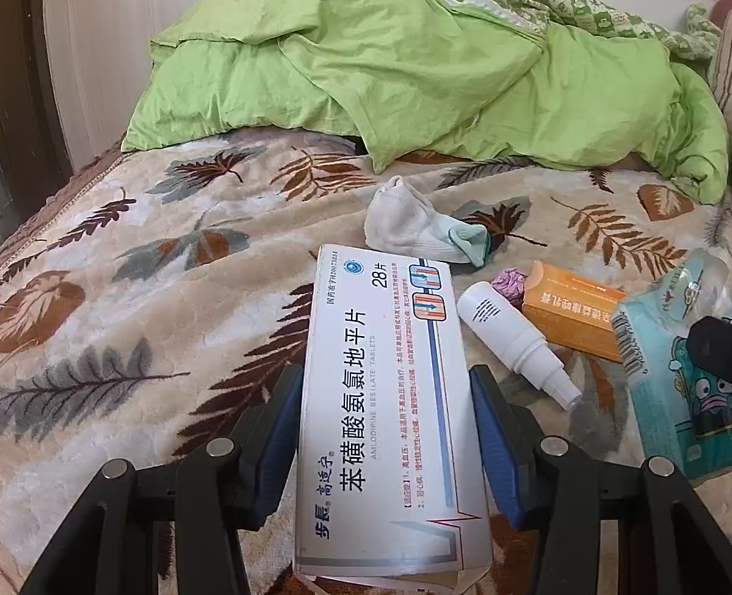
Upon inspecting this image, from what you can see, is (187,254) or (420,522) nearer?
(420,522)

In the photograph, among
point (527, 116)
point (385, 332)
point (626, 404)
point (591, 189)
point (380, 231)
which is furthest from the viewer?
point (527, 116)

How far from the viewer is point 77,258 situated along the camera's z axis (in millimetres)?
310

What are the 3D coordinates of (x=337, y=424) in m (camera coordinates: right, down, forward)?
(-0.008, 0.034, 0.097)

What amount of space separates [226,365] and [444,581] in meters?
0.18

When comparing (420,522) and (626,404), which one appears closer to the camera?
(420,522)

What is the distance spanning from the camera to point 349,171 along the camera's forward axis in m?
0.43

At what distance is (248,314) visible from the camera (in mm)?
250

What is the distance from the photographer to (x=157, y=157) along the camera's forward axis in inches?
19.52

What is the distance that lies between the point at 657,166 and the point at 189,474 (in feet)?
2.53

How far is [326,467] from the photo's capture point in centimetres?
8.9

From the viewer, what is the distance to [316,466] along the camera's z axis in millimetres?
89

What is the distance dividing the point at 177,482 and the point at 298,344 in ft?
0.53

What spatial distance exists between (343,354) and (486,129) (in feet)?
1.57

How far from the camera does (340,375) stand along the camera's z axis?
0.348 feet

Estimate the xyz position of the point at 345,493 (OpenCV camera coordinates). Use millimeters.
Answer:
(-6, 49, 85)

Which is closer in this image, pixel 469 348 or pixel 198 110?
pixel 469 348

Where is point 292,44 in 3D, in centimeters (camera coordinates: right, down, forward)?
(-10.4, -33.6, 41.6)

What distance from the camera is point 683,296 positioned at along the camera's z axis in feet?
0.34

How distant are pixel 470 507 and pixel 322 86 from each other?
0.47 m

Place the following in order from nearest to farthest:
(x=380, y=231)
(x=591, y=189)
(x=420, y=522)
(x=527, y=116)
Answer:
(x=420, y=522), (x=380, y=231), (x=591, y=189), (x=527, y=116)

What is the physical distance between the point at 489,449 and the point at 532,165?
1.591 ft

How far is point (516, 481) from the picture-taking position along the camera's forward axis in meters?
0.07
